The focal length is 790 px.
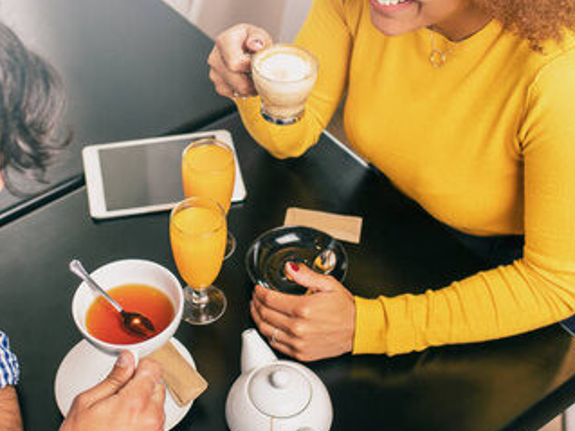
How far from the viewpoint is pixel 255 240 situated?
1.18 metres

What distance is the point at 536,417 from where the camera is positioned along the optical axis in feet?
3.39

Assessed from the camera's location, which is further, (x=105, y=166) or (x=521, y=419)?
(x=105, y=166)

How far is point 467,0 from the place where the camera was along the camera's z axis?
116cm

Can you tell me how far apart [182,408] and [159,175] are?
427 millimetres

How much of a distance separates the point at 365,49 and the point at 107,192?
504 millimetres

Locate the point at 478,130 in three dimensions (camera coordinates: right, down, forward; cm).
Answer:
(29, -13, 123)

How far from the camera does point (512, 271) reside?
1.13 metres

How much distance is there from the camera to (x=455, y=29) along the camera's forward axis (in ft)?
4.00

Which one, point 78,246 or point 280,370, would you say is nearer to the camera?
point 280,370

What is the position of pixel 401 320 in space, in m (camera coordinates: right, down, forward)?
(0.15, 0.13, 1.05)

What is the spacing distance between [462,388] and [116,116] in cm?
73

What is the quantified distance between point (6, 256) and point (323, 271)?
0.46 m

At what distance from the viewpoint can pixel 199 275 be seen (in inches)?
42.0

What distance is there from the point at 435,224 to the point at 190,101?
493mm

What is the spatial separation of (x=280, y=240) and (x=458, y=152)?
331 millimetres

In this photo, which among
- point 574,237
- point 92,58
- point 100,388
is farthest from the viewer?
point 92,58

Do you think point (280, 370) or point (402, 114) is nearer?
point (280, 370)

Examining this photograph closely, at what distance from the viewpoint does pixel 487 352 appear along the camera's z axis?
1.09 meters

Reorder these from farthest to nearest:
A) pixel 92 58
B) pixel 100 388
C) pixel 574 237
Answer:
pixel 92 58 → pixel 574 237 → pixel 100 388

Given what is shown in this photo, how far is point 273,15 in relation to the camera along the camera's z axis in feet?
8.43

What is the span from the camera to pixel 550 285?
1.13 m

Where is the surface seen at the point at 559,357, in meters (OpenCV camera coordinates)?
(0.36, 0.19, 1.09)
